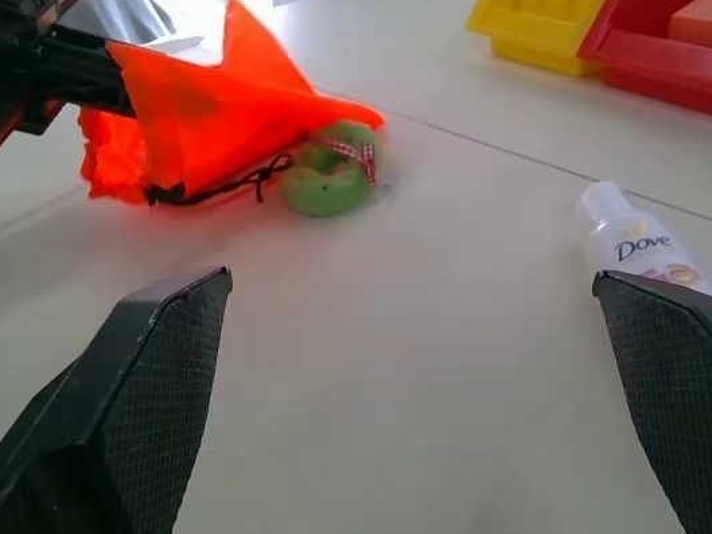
(1) How far is pixel (267, 164) from the white tube at (645, 257) (millimetres)?
Solution: 219
(2) Which one is more in the foreground, the white tube at (645, 257) or pixel (267, 164)?
Solution: white tube at (645, 257)
(3) quick q: pixel (271, 170) under 100 millimeters from the cam? (yes/no)
Solution: no
(4) Measure pixel (619, 301) to pixel (271, 170), straight line. In millimetres, please.
Solution: 262
